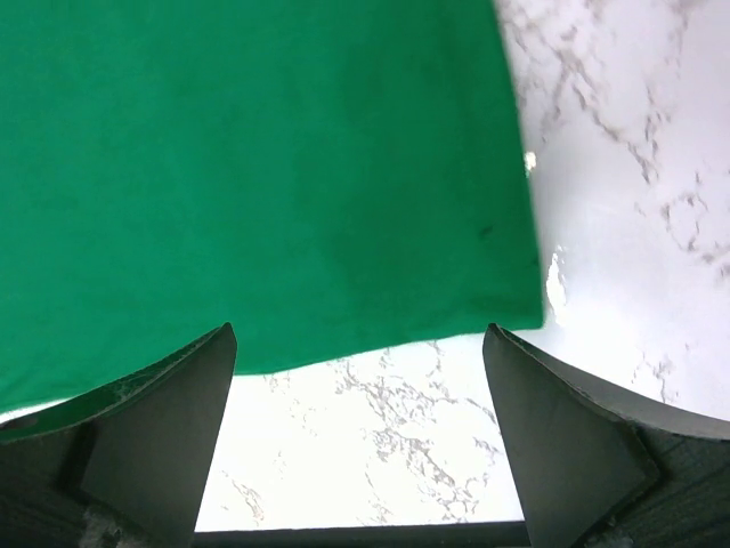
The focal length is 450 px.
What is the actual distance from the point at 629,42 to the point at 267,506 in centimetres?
27.4

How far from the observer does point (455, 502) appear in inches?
8.66

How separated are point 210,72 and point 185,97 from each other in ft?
0.053

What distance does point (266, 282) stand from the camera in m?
0.203

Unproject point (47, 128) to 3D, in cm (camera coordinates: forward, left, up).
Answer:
(21.0, 15.0, 7.0)

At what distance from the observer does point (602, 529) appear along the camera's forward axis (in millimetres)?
77

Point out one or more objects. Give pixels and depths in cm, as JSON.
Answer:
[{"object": "hem", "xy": [376, 348], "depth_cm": 20.4}]

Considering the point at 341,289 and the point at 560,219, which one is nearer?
the point at 560,219

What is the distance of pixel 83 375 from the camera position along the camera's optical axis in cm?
24.7

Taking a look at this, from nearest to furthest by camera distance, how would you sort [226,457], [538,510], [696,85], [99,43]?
[538,510]
[696,85]
[99,43]
[226,457]

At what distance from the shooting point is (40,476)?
0.199 feet

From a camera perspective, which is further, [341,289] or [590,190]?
[341,289]

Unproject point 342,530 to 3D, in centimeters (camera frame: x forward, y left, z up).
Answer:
(24.5, 1.1, -14.1)

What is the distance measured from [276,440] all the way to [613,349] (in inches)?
6.58

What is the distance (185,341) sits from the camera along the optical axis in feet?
0.739

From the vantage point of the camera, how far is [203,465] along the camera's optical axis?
0.396 feet

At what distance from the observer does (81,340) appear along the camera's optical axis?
0.787 ft

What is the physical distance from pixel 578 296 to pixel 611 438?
114 millimetres
